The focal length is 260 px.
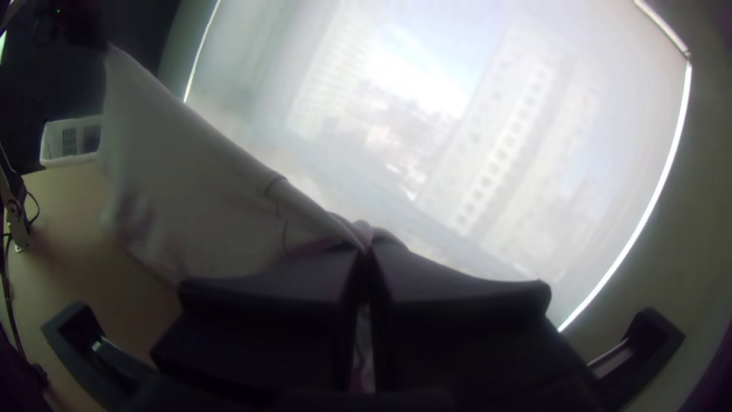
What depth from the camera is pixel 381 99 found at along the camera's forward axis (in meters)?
0.735

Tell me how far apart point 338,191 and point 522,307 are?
0.806m

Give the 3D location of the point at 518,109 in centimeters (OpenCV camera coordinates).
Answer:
(39.3, -17.0, 58.4)

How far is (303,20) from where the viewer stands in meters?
0.807

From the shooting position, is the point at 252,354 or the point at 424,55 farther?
the point at 424,55

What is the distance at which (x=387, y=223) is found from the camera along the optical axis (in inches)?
30.73

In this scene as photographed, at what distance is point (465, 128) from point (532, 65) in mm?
261

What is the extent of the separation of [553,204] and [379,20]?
729 millimetres

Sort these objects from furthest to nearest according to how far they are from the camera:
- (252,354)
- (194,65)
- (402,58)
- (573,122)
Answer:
1. (194,65)
2. (402,58)
3. (573,122)
4. (252,354)

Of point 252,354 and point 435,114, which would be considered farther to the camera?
point 435,114

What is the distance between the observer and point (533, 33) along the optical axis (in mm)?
518

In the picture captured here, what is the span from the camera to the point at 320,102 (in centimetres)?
82.1

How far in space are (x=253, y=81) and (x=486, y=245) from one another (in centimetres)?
99.4

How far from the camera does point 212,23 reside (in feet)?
3.211

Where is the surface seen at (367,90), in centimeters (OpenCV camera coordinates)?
(0.1, -25.0, 74.9)

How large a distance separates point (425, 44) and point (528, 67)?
29.2 cm

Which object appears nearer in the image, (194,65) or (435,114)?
(435,114)

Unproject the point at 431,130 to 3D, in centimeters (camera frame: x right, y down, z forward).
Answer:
(17.7, -12.0, 69.0)

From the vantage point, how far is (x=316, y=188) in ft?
2.827

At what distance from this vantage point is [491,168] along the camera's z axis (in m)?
0.639

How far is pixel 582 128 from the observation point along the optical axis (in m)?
0.509

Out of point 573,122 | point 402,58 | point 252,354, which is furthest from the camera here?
point 402,58

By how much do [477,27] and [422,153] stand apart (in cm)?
39.2
